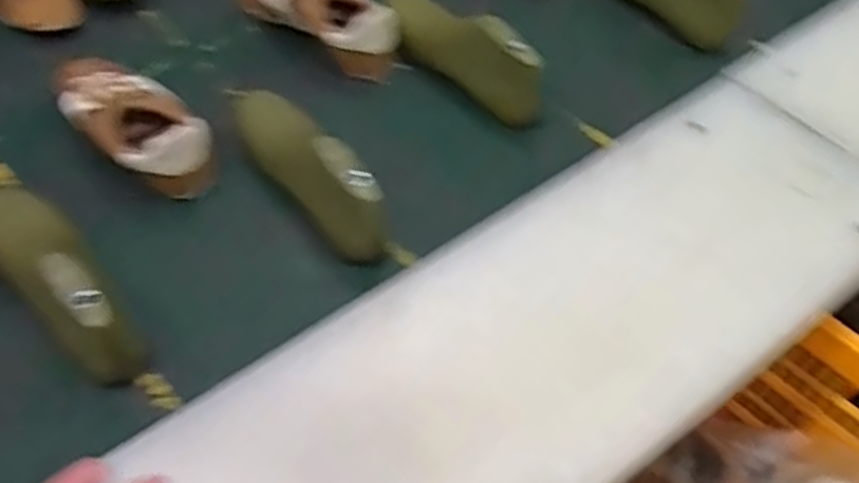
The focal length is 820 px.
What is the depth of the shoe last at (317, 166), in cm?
77.7
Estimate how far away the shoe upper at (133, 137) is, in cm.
82.5
